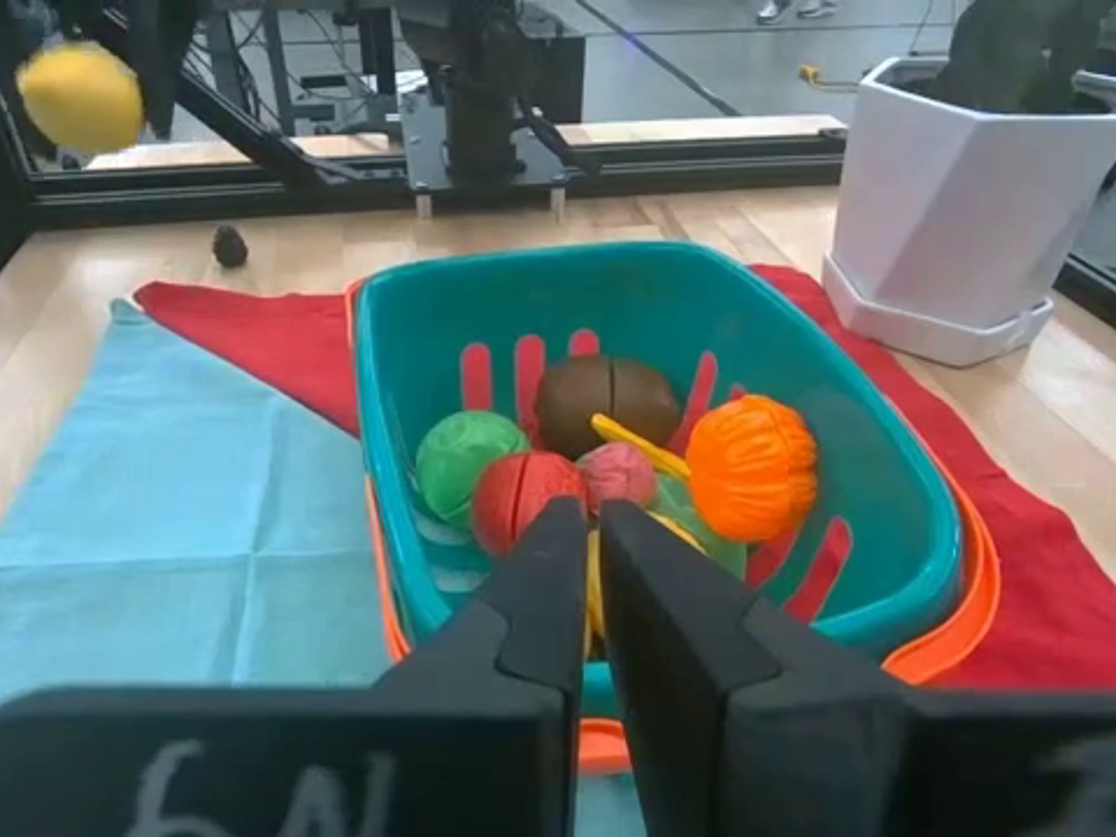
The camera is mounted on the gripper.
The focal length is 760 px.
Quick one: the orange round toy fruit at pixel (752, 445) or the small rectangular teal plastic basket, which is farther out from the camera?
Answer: The small rectangular teal plastic basket.
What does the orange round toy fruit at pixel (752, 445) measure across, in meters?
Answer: 0.041 m.
